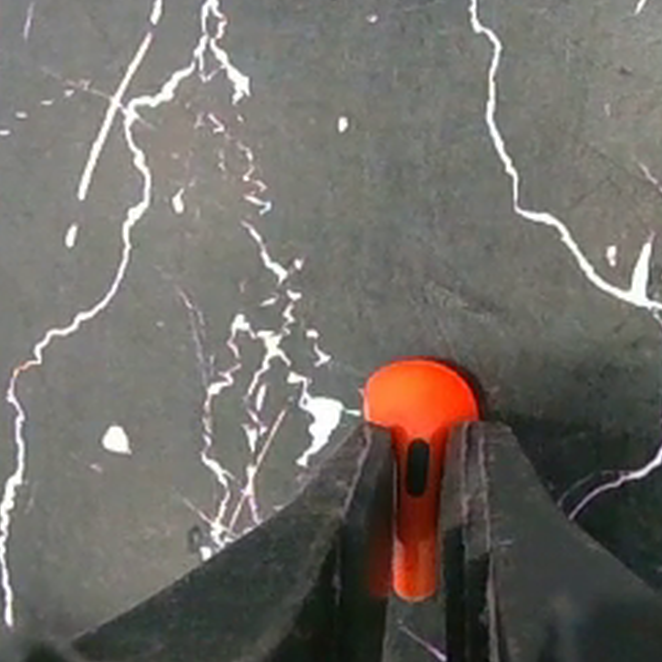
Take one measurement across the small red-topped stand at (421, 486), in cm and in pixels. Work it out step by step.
Physical size ≈ 3.4 cm
Endpoints: (421, 359), (421, 597)
Apparent size = 597 - 359 = 238 px
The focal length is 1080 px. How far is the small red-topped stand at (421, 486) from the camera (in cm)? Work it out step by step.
Depth = focal length × physical size / apparent size = 1080 × 3.4 / 238 = 15.4 cm
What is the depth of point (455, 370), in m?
0.16
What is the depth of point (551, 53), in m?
0.15
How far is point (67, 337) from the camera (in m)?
0.17
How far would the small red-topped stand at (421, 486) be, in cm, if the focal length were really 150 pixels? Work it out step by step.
Depth = focal length × physical size / apparent size = 150 × 3.4 / 238 = 2.1 cm
